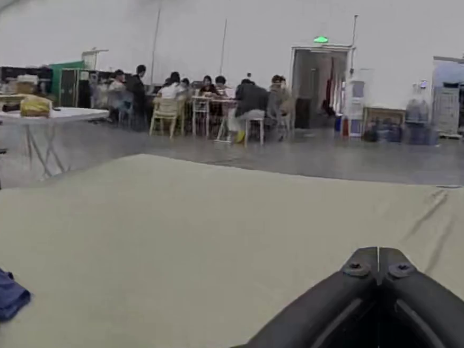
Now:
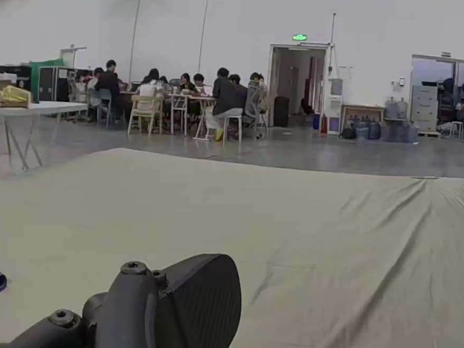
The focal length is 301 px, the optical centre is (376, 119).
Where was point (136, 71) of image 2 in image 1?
[157, 73]
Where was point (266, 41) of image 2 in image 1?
[287, 43]
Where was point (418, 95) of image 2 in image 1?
[439, 97]
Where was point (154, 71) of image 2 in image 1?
[175, 74]
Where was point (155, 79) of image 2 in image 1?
[177, 81]
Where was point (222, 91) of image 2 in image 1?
[245, 94]
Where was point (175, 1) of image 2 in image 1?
[197, 4]
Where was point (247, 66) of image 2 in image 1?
[268, 68]
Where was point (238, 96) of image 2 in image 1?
[260, 99]
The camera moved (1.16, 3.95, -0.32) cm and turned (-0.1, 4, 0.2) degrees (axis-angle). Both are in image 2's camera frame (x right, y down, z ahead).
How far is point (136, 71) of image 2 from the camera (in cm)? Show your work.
Same point in image 1: (157, 73)
Lens distortion: too large to triangulate
Estimated depth ≈ 663.0 cm
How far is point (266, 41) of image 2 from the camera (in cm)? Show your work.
Same point in image 1: (287, 43)
Lens distortion: too large to triangulate
Estimated depth ≈ 697.5 cm
